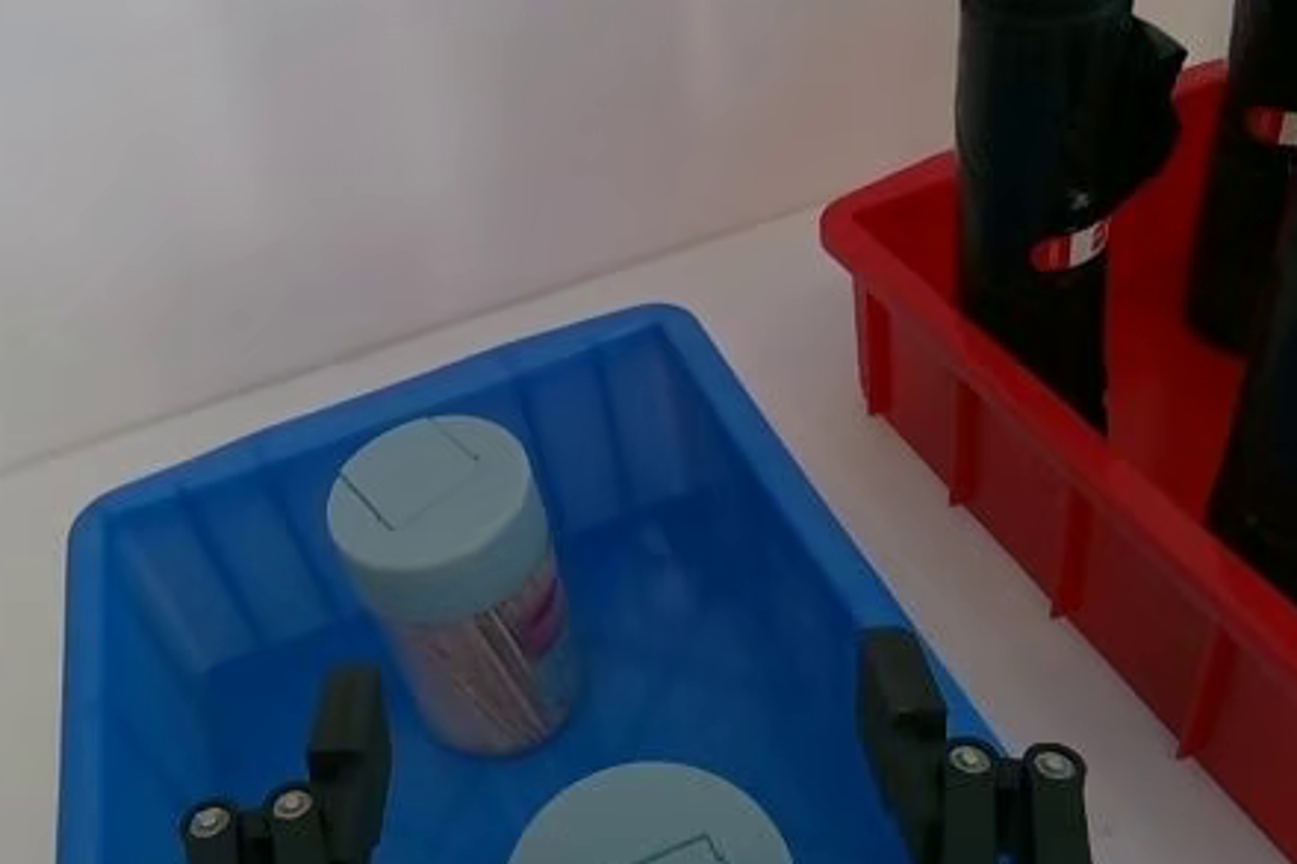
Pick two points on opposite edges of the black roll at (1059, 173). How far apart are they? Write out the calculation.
Physical size ~ 4.3 cm
Edges: (958, 168), (1143, 178)
Size in the image = sqrt((1143 - 958)**2 + (178 - 168)**2) = 185 px
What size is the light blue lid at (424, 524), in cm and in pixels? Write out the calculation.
Physical size ~ 4.5 cm
Edges: (346, 561), (531, 475)
Size in the image = sqrt((531 - 346)**2 + (561 - 475)**2) = 204 px
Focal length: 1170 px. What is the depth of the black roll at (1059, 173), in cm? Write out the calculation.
Depth = focal length * physical size / size in the image = 1170 * 4.3 / 185 = 27.2 cm
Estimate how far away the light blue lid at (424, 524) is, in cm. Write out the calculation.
Depth = focal length * physical size / size in the image = 1170 * 4.5 / 204 = 25.8 cm
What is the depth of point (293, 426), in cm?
31.9
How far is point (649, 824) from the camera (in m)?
0.196
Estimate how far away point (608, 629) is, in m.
0.329
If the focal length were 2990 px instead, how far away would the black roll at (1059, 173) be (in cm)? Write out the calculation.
Depth = focal length * physical size / size in the image = 2990 * 4.3 / 185 = 69.5 cm
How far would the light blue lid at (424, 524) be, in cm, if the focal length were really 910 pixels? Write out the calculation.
Depth = focal length * physical size / size in the image = 910 * 4.5 / 204 = 20.1 cm
